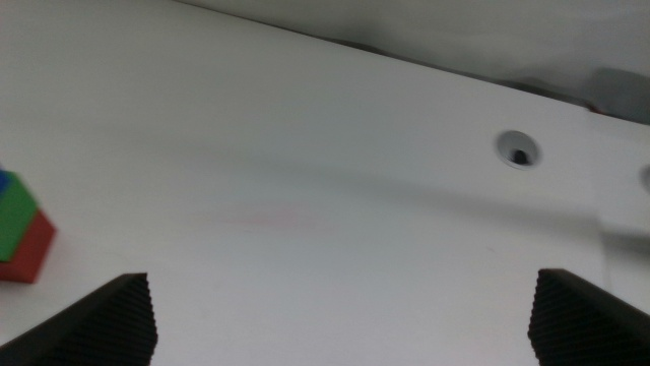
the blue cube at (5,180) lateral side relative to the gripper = left
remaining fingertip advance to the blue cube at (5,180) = 198 millimetres
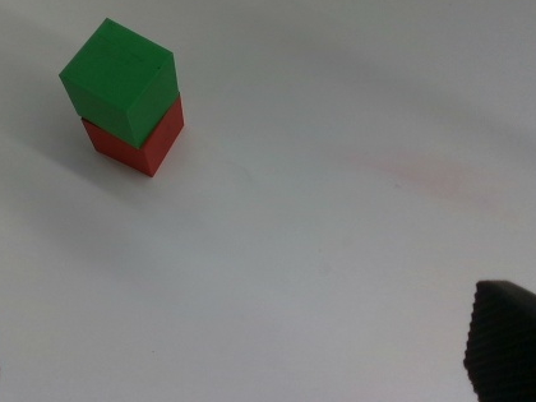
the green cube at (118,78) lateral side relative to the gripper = left
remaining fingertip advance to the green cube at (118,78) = 236 millimetres
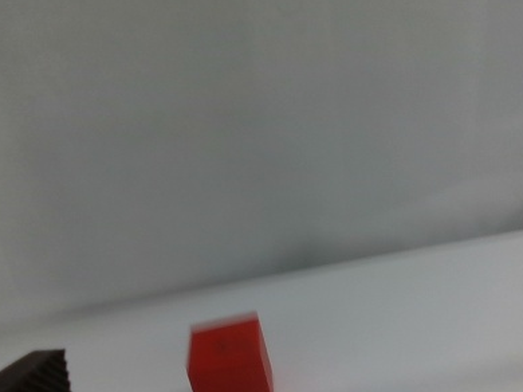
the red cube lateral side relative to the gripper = left
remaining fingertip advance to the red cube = 239 millimetres
